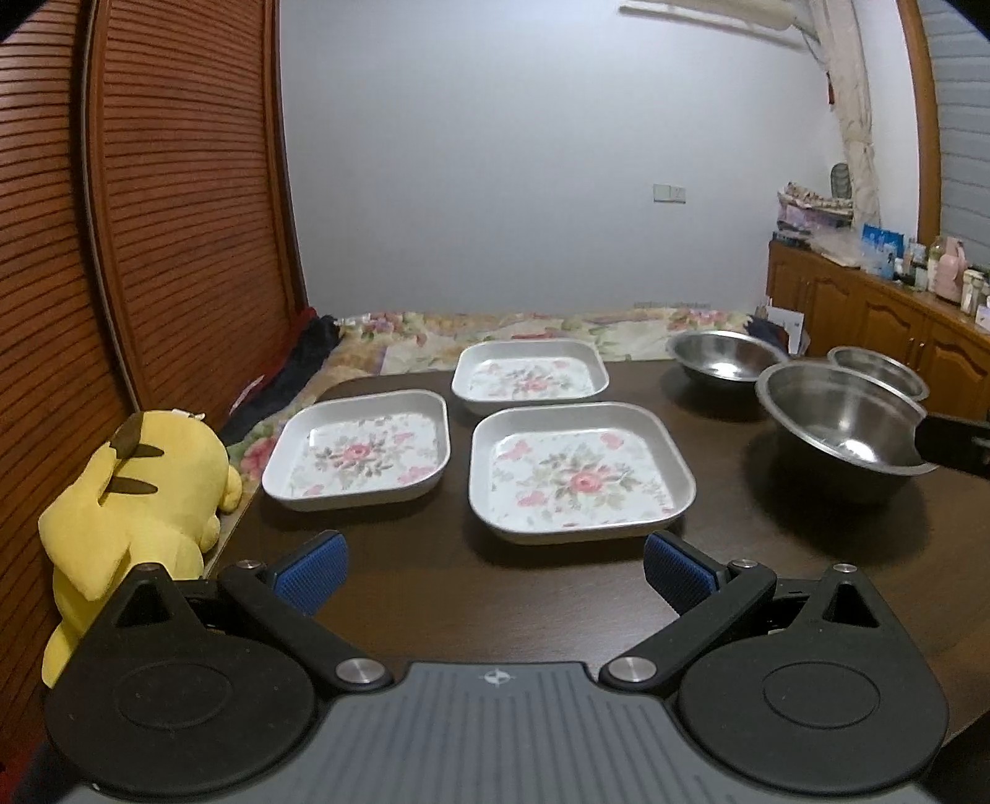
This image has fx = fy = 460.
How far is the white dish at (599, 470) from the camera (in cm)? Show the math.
Physical size ≈ 14.6 cm
Edges: (469, 480), (686, 465)
Apparent size = √((686 − 469)² + (480 − 465)²) = 218 px
Depth = focal length × physical size ÷ apparent size = 460 × 14.6 ÷ 218 = 30.8 cm
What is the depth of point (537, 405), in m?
0.376
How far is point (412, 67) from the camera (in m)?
1.554
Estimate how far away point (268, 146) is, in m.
0.961
